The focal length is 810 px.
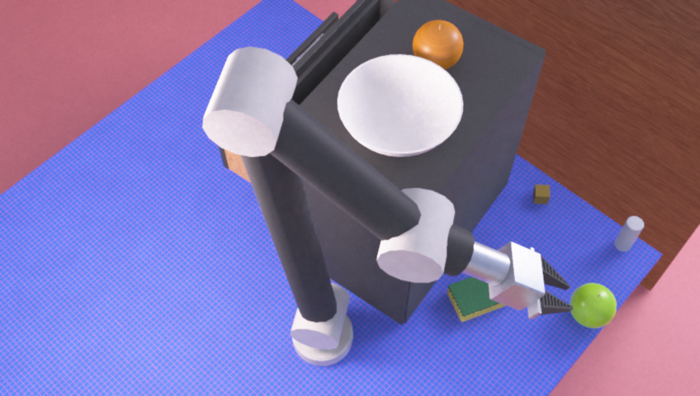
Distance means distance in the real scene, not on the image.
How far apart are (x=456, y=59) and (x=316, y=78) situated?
0.851 ft

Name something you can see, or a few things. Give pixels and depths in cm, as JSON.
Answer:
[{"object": "sponge", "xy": [471, 298], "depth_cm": 152.3}, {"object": "bowl", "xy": [399, 105], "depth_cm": 129.0}]

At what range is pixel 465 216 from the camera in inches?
58.75

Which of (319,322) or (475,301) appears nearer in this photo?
(319,322)

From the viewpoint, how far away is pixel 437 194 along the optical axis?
1.043m

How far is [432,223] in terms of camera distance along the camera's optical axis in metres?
1.021

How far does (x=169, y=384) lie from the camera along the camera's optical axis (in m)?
1.473

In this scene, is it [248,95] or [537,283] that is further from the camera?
[537,283]

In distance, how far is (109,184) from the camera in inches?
66.97

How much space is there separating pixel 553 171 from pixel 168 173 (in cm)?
113.0

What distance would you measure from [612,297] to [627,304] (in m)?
0.911

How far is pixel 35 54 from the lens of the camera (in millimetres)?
2845

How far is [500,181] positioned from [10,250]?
0.993 m

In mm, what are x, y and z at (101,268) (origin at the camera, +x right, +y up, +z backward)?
(-493, -140, -1597)

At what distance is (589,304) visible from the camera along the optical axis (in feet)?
4.823

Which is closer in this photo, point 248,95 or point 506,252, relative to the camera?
point 248,95

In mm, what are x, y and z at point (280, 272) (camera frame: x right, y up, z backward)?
(-138, -147, -1590)

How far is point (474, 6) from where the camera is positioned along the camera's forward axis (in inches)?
81.71
